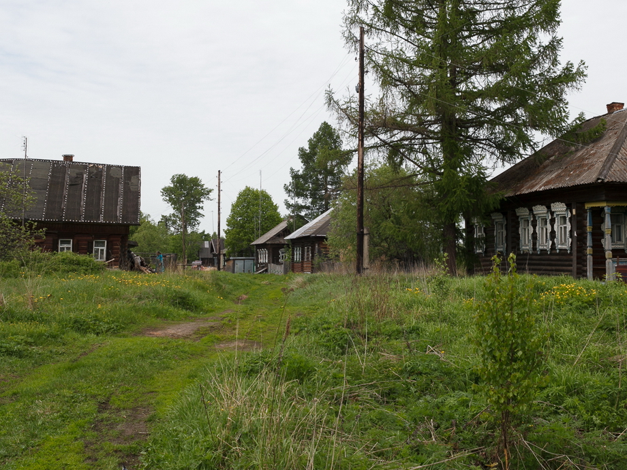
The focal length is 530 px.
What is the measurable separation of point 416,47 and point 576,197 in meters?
7.50

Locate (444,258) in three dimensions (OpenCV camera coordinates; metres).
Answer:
(3.57, 0.64, 14.63)

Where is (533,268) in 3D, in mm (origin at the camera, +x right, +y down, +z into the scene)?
(8090, 1244, 19714)

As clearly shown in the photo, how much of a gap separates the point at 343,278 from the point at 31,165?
68.8 feet

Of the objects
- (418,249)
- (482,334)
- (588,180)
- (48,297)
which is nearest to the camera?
(482,334)

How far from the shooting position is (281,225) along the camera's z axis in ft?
170

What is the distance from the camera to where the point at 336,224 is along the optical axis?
3034 centimetres

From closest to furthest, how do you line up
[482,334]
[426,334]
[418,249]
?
[482,334] < [426,334] < [418,249]

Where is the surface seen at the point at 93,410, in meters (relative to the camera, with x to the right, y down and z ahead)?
(-2.35, 1.87, 5.68)

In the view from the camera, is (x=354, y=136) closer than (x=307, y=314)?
No

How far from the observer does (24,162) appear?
29.6 metres

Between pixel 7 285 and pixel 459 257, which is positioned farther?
pixel 459 257

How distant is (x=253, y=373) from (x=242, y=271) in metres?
45.2

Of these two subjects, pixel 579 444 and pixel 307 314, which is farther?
pixel 307 314

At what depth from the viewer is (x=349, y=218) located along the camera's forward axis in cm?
2849

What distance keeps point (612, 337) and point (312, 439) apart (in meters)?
5.91

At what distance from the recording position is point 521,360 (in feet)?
13.4

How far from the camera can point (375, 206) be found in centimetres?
2647

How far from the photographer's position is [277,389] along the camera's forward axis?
456cm

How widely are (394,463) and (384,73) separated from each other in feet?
53.8

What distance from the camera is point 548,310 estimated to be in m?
9.48

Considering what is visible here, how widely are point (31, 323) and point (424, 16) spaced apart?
54.3 ft

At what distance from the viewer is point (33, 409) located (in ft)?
18.4
